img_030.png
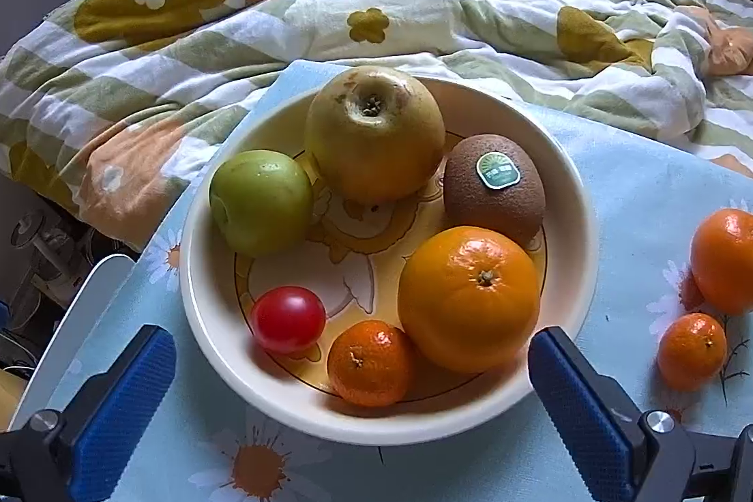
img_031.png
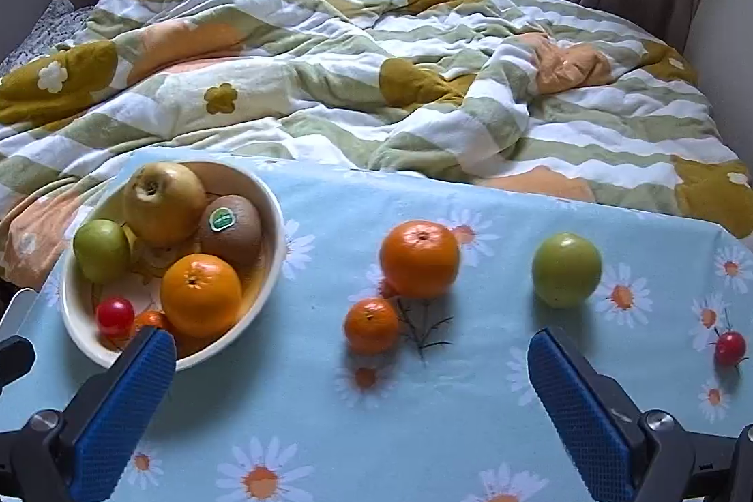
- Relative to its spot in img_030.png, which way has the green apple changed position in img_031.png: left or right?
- Right.
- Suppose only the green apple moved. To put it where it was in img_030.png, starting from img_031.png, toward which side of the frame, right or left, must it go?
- Left.
